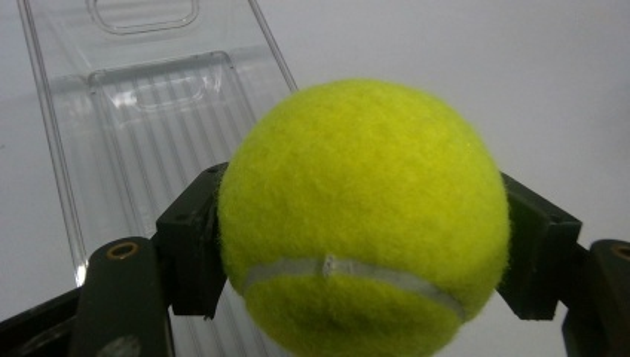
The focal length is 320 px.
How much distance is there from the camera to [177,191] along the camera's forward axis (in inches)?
7.84

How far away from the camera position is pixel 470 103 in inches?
11.12

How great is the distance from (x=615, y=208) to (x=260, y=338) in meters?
0.313

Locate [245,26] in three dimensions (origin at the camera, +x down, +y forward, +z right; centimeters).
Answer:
(-12.3, 25.9, -5.6)

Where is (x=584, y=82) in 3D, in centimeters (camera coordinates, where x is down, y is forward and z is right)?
(-10.0, 33.3, 28.1)

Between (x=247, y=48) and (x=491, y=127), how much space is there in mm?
215

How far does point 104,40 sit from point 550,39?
425 mm

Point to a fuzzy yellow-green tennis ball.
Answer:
(364, 223)

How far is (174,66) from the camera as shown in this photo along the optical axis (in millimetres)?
232

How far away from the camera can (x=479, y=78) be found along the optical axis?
29.8 cm

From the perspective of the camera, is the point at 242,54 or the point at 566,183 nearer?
the point at 242,54

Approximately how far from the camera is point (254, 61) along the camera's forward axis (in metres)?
0.248

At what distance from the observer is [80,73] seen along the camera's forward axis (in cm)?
21.6

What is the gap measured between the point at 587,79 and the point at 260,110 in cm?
34.6

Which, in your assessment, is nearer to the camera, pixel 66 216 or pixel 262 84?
pixel 66 216

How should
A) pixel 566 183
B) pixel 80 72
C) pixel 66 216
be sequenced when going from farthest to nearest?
pixel 566 183, pixel 80 72, pixel 66 216

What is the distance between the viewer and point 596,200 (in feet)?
0.906

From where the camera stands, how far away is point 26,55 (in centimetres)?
21.2
